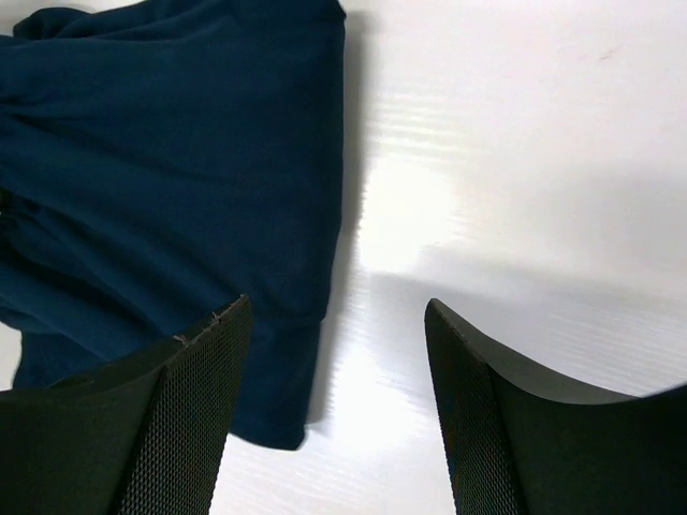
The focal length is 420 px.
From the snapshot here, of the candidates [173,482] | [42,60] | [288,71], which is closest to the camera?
[173,482]

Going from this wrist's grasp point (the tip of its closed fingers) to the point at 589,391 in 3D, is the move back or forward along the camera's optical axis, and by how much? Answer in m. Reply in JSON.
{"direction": "back", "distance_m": 0.078}

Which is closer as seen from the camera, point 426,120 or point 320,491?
point 426,120

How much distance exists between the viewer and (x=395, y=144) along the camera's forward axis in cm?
22.3

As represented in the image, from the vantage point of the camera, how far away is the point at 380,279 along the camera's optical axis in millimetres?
231

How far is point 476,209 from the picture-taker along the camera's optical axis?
214 millimetres

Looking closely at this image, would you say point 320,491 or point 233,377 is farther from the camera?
point 320,491

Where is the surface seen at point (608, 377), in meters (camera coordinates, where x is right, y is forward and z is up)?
(0.124, 0.202, -0.060)

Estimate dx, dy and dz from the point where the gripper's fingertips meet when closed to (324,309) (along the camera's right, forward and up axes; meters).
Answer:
(-0.010, 0.086, -0.012)

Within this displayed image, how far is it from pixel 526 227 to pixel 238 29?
174 mm

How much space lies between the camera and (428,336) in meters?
0.14

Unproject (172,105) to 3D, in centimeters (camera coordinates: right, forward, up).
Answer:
(-9.6, 22.3, 7.9)

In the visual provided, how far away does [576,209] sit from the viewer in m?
0.20

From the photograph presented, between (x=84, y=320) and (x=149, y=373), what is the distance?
202 mm

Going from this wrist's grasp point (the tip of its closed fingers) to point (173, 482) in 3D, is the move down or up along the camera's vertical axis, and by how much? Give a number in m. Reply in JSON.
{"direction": "down", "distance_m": 0.029}

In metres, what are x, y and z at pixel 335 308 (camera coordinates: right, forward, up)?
(-0.010, 0.240, -0.031)

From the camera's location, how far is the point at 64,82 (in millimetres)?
231

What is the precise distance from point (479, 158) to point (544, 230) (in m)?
0.05

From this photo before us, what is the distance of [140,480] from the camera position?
0.244 ft

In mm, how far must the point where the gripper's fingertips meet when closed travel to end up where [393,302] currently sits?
86

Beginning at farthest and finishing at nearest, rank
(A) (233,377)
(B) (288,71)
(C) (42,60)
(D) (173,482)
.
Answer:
(C) (42,60)
(B) (288,71)
(A) (233,377)
(D) (173,482)

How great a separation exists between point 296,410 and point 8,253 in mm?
204

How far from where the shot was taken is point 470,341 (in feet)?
0.34

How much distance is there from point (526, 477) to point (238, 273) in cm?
18.3

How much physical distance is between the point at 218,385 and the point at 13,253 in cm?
23.0

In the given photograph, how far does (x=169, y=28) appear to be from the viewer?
0.737 ft

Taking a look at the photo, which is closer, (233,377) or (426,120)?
(233,377)
